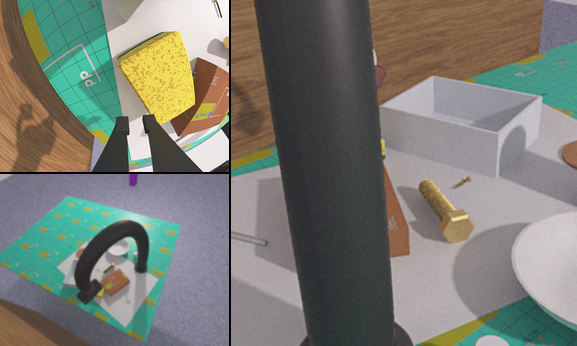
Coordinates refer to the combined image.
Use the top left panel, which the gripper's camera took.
how far away is the hex key at [180, 139] from the camera in this shot
16.6 centimetres
how far away is the box at [208, 98] from the camera in this shot
7.4 centimetres
how far away is the sponge at [160, 75] from the camera in this shot
6.8 centimetres
how far away is the surface at [133, 87] from the camera in this shot
7.4 centimetres
